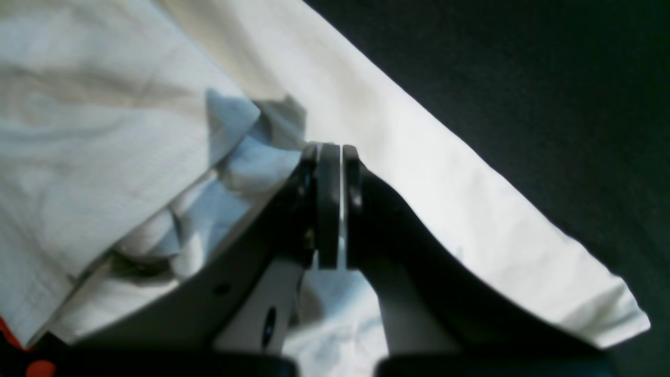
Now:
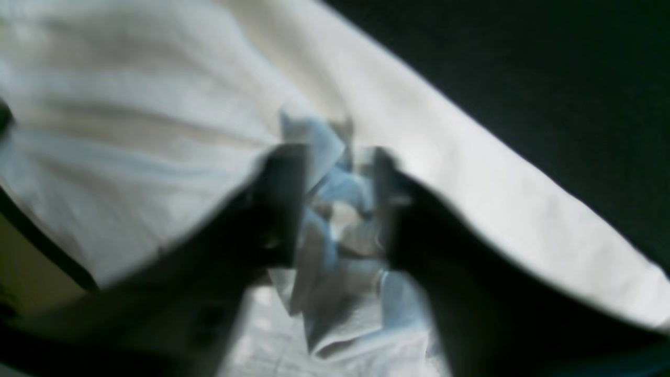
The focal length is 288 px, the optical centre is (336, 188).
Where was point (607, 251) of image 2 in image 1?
[524, 223]
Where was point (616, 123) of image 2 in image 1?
[535, 96]
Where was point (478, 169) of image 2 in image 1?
[405, 143]
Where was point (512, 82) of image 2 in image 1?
[439, 48]
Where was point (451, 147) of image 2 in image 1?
[378, 118]
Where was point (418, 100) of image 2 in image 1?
[341, 63]
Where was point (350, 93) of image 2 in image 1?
[262, 50]
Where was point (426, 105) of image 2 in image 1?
[350, 69]
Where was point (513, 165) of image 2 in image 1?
[440, 139]
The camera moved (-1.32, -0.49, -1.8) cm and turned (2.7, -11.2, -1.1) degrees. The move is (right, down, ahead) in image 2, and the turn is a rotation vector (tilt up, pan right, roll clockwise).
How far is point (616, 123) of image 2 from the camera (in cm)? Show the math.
In image 1: (535, 96)
Lens distortion: small
With the camera's turn undone = (535, 96) rotated by (-2.7, 11.2, 1.1) degrees = (630, 101)
Disparity in y = 101 - 123 = -22 px
Pixels from centre = 101 - 188 = -87 px
Depth = (focal length * move down - pixels from centre * move ahead) / disparity = (288 * (-0.49) - (-87) * (-1.8)) / (-22) = (-141.12 - 156.6) / (-22) = -297.72 / (-22) = 13.5 cm
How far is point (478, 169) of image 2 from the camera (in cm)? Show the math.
In image 1: (405, 143)
Lens distortion: small
With the camera's turn undone = (405, 143) rotated by (-2.7, 11.2, 1.1) degrees = (468, 156)
Disparity in y = 156 - 169 = -13 px
Pixels from centre = 156 - 188 = -32 px
Depth = (focal length * move down - pixels from centre * move ahead) / disparity = (288 * (-0.49) - (-32) * (-1.8)) / (-13) = (-141.12 - 57.6) / (-13) = -198.72 / (-13) = 15.3 cm
